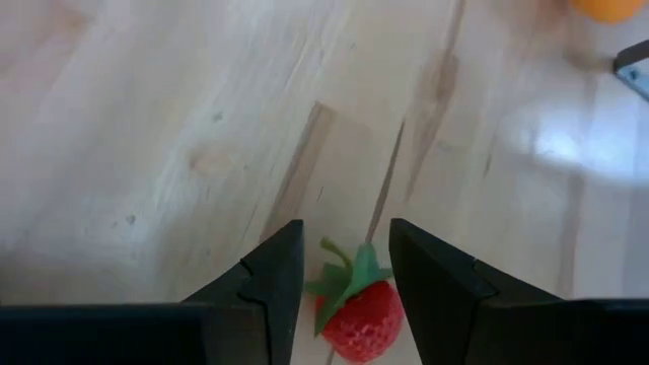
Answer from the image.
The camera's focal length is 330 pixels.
How should the TCP move, along its own three axes, to reach the strawberry at (362, 313)? Roughly is fine. Write numbers in words.
Zero centimetres right / three centimetres down / zero centimetres back

